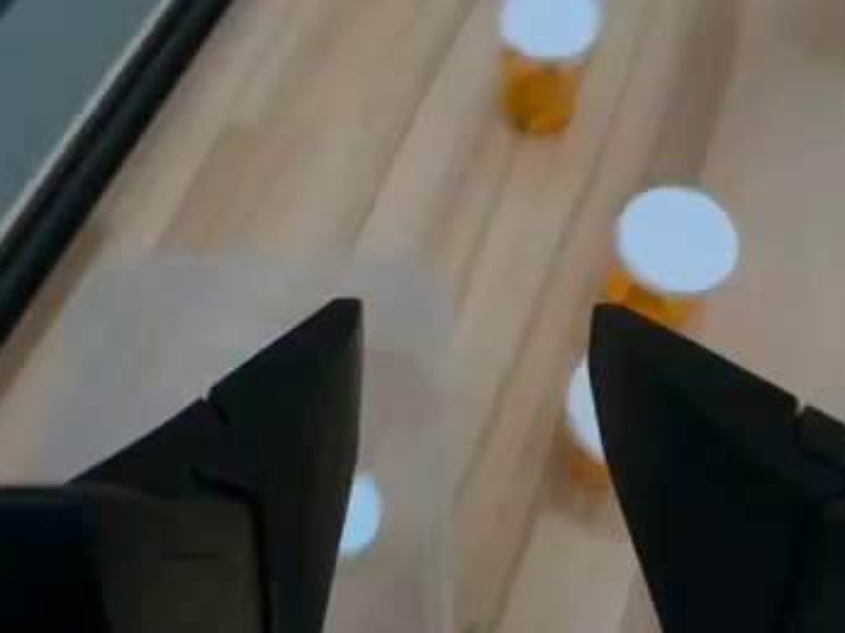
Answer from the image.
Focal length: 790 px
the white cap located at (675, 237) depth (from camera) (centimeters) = 29.9
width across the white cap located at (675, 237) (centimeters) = 4.5
